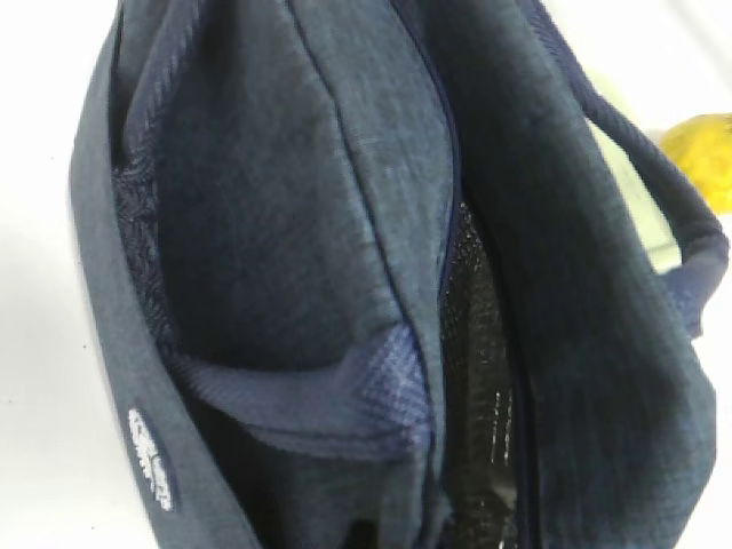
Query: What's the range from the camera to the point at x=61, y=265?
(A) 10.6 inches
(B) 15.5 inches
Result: A
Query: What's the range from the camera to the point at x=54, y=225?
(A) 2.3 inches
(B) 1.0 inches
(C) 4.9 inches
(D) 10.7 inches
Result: D
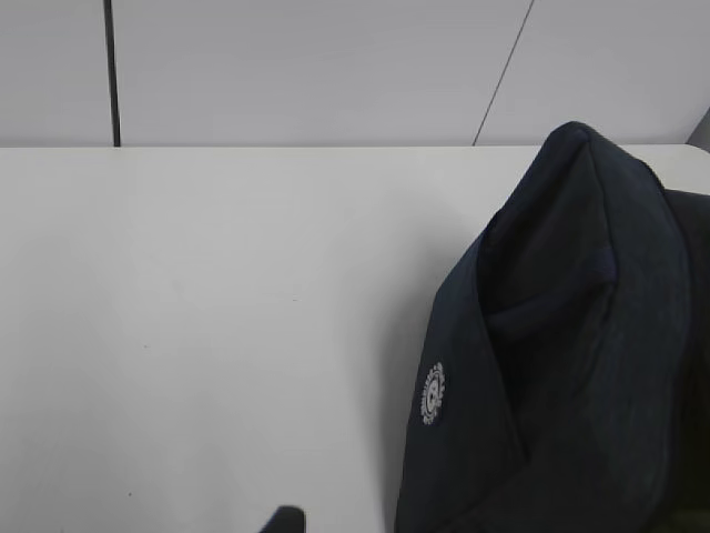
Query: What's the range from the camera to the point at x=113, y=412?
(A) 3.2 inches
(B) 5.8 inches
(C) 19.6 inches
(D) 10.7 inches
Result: D
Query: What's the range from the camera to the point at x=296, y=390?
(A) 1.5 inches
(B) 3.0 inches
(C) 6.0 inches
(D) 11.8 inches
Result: D
